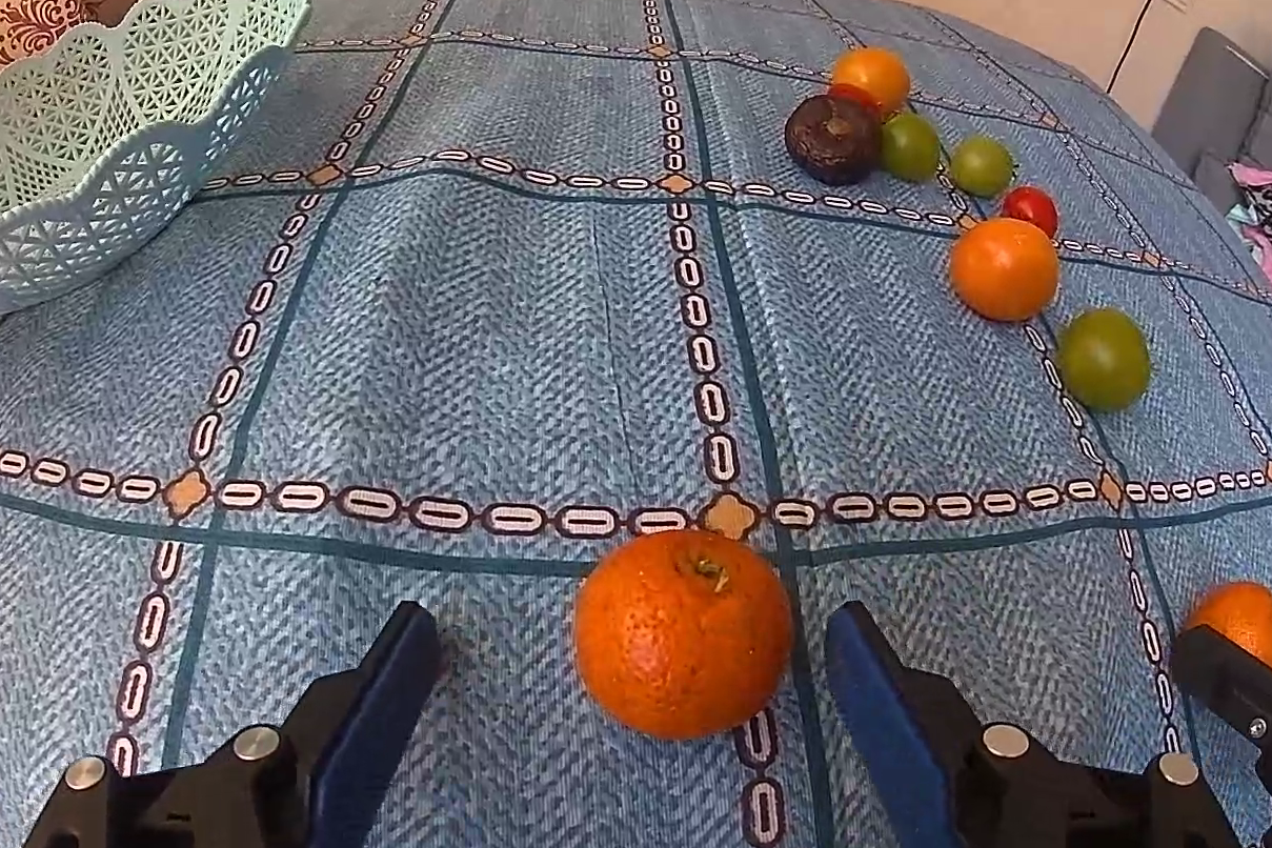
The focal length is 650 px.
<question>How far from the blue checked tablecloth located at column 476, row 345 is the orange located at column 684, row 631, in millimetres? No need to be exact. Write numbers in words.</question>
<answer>Ninety-eight millimetres</answer>
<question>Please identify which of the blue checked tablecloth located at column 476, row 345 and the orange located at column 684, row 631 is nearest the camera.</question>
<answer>The orange</answer>
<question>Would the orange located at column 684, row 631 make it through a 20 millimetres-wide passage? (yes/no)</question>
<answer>No</answer>
